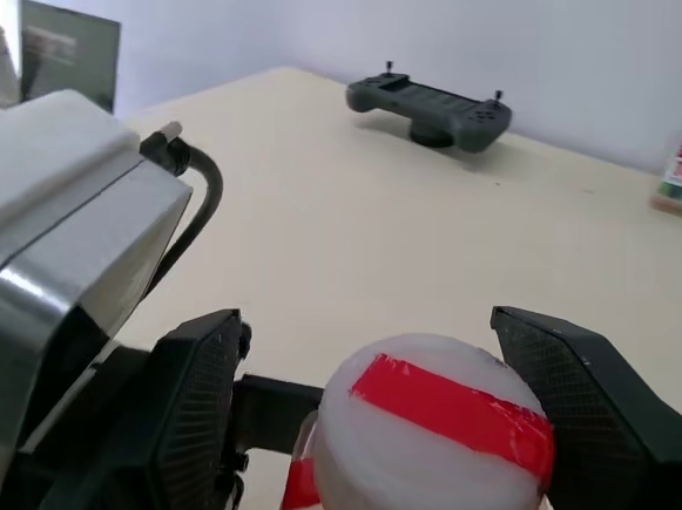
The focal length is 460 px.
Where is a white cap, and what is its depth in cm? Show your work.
Position in the image: (409, 491)
Edge pixels: (315, 447), (552, 447)
Apparent span = 552 - 315 = 237 px
True span ≈ 3.6 cm
Distance from the camera = focal length × true span / apparent span = 460 × 3.6 / 237 = 7.0 cm
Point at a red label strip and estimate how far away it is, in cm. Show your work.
Position in the image: (486, 423)
Edge pixels: (368, 368), (553, 455)
Apparent span = √((553 - 368)² + (455 - 368)²) = 204 px
True span ≈ 3.0 cm
Distance from the camera = focal length × true span / apparent span = 460 × 3.0 / 204 = 6.8 cm
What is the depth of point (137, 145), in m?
0.090
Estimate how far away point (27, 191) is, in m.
0.068
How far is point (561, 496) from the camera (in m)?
0.071
